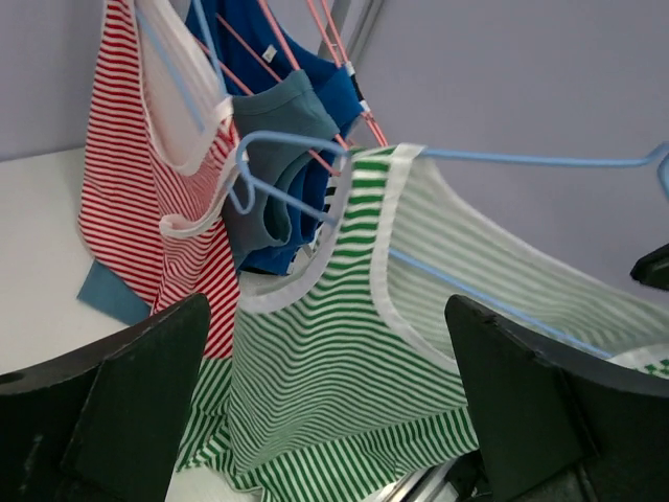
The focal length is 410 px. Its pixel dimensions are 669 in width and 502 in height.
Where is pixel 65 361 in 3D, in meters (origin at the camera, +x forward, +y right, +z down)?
(0.087, -0.058, 0.023)

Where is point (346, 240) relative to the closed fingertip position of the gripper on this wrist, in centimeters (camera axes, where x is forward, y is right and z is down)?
(8.3, 0.8, -2.8)

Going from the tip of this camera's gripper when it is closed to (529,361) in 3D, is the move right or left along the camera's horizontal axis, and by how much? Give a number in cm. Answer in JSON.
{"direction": "right", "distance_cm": 4.4}

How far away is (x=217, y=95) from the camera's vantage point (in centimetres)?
33.9

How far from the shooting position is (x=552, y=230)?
756 millimetres

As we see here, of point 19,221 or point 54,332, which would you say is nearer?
point 54,332

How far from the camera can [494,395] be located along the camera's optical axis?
10.8cm

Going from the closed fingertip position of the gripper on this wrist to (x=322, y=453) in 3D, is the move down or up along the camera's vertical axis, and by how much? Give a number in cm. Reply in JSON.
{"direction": "down", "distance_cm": 22.2}

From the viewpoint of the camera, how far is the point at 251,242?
524 millimetres

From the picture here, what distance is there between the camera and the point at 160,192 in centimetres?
45.6

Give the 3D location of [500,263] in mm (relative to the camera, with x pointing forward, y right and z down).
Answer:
(260, 105, 5)

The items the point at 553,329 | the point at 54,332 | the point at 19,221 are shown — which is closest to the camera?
the point at 553,329

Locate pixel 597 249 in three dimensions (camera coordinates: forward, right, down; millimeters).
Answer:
(712, 461, -9)

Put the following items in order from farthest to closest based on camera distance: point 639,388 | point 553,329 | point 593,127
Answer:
point 593,127 > point 553,329 > point 639,388

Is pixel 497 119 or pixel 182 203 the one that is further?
pixel 497 119

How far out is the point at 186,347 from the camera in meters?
0.125

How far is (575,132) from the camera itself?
67.1cm

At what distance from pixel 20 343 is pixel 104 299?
10.0 centimetres

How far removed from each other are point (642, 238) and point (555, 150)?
7.91 inches

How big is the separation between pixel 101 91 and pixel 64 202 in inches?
8.59

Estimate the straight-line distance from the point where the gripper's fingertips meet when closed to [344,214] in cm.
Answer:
8.6

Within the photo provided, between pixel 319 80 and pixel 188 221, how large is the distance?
0.654ft

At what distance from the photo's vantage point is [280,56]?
17.31 inches

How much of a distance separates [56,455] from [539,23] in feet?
2.645

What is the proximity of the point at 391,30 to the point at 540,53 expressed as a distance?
0.315 meters

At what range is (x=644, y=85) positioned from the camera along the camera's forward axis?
1.924ft

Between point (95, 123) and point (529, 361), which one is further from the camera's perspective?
point (95, 123)
